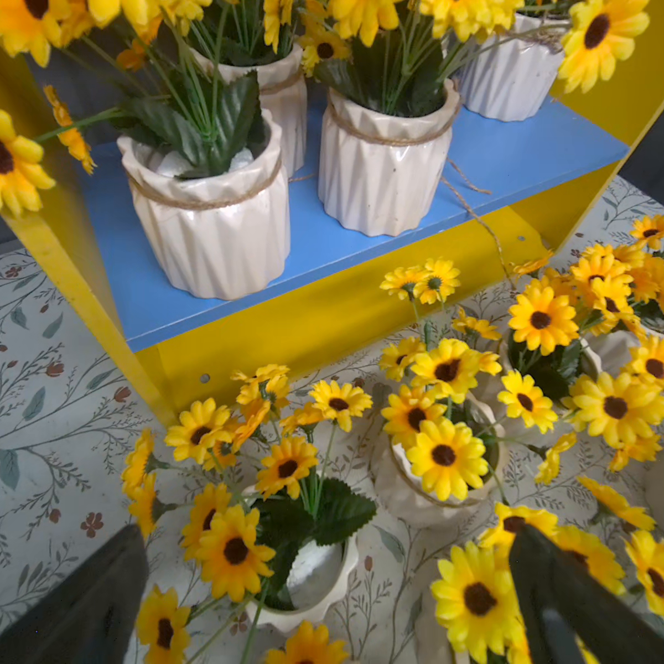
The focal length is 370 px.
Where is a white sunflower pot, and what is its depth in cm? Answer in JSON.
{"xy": [213, 222], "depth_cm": 19.2}
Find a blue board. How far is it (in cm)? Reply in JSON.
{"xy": [516, 157], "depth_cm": 35.2}
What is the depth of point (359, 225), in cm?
27.6
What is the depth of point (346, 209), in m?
0.270
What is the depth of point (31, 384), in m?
0.352
